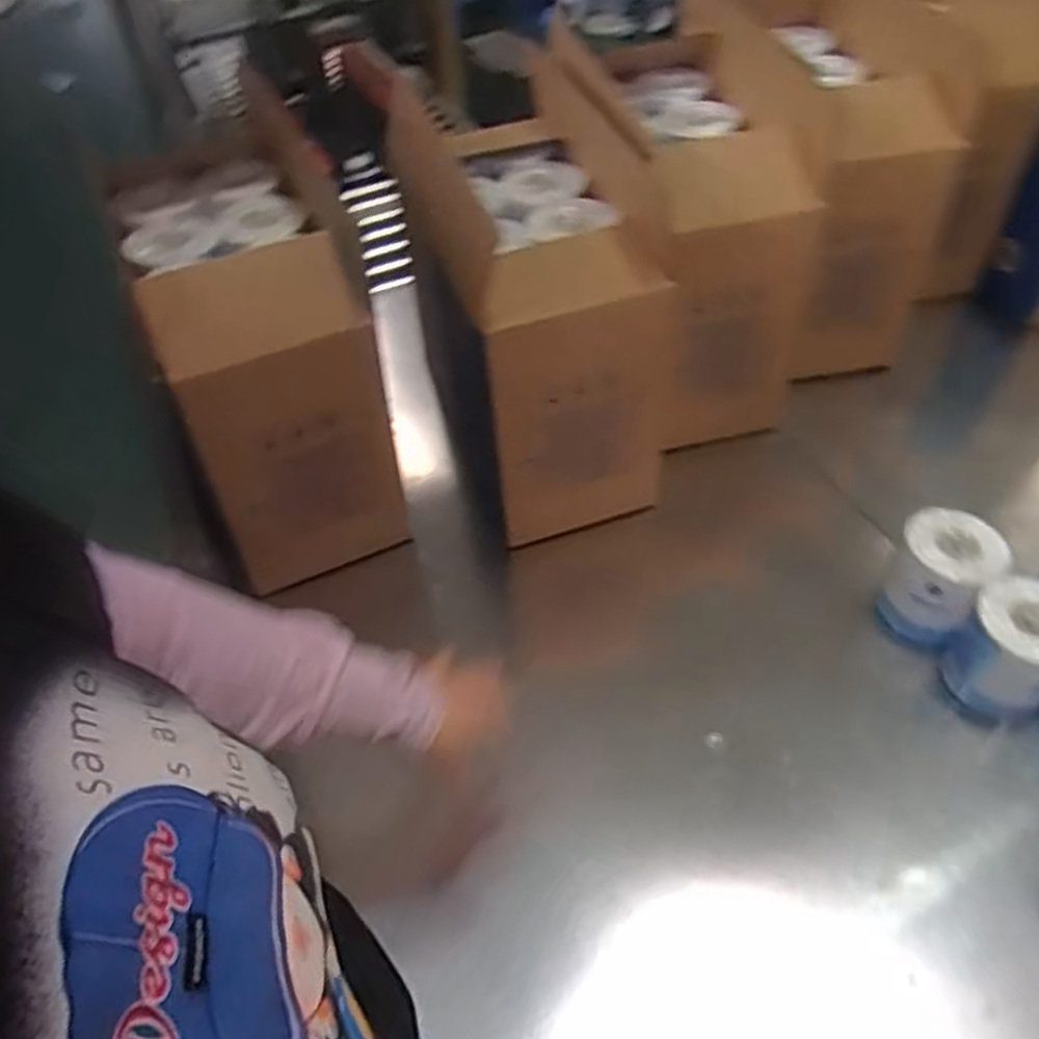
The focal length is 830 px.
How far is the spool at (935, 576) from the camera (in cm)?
91.1
